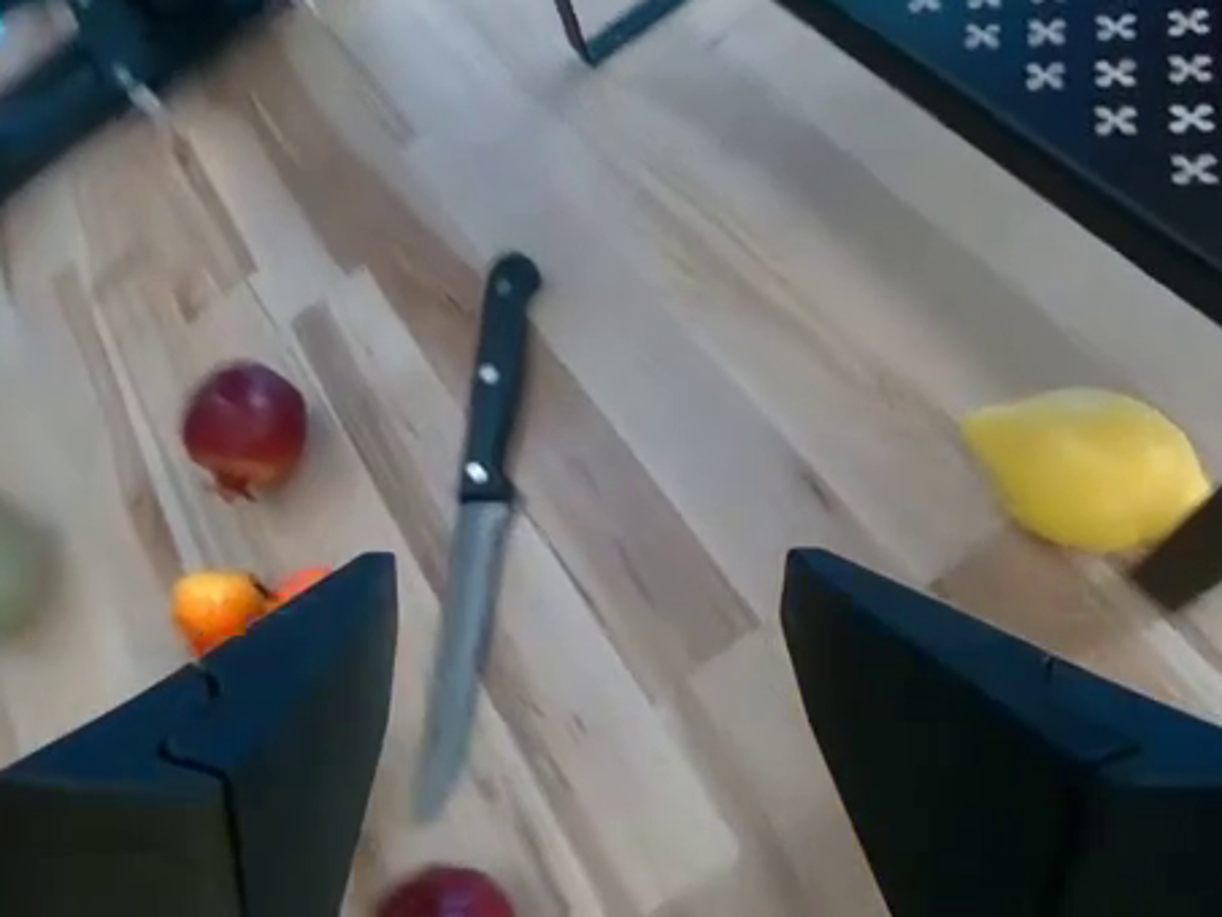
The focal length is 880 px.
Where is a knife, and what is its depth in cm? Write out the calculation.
Position in the image: (515, 279)
Edges: (442, 807), (517, 255)
Span in pixels = √((517 − 442)² + (807 − 255)²) = 557 px
Physical span ≈ 20.6 cm
Depth = focal length × physical span ÷ span in pixels = 880 × 20.6 ÷ 557 = 32.5 cm
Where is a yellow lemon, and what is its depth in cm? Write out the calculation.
Position in the image: (1085, 455)
Edges: (1048, 392), (1140, 546)
Span in pixels = √((1140 − 1048)² + (546 − 392)²) = 179 px
Physical span ≈ 4.7 cm
Depth = focal length × physical span ÷ span in pixels = 880 × 4.7 ÷ 179 = 23.1 cm
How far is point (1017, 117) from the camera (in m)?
0.165
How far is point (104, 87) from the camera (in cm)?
49.9
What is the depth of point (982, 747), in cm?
6.8
